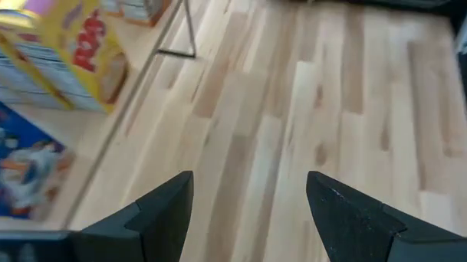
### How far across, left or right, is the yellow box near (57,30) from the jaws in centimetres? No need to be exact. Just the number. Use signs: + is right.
-15

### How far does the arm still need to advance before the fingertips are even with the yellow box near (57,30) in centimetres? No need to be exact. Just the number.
11

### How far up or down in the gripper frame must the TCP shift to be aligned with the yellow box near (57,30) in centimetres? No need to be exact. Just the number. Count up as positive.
7

